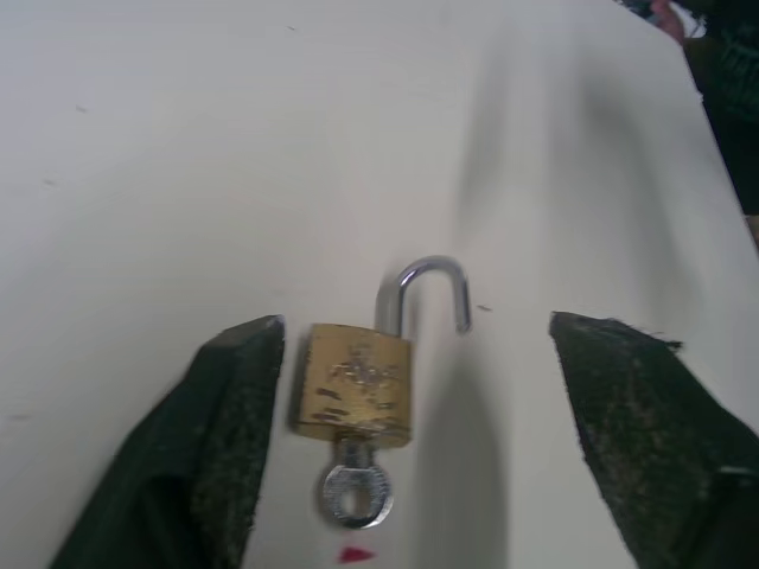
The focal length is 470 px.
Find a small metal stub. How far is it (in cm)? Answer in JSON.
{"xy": [357, 480], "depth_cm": 10.0}
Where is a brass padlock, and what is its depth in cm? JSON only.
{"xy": [357, 384], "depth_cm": 10.2}
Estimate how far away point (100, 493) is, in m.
0.058
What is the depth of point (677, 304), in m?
0.189
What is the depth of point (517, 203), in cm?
18.1
